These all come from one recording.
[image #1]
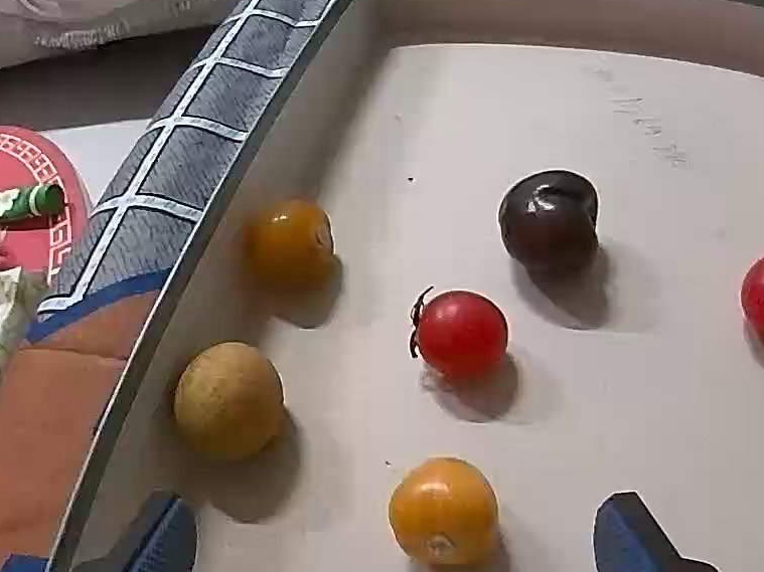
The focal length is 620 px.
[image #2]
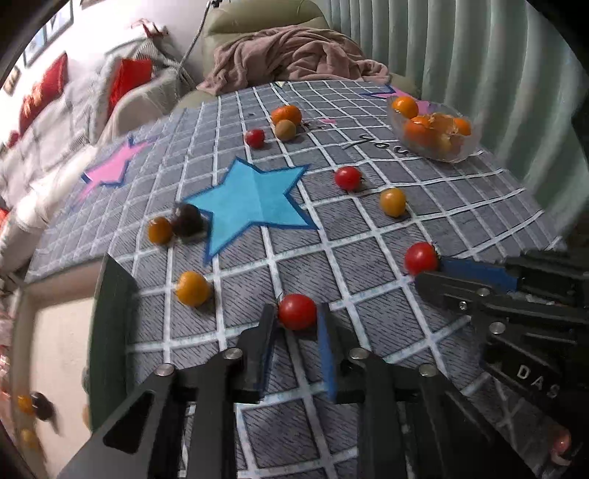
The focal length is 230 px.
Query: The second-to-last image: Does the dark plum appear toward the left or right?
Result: right
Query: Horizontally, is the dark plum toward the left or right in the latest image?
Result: left
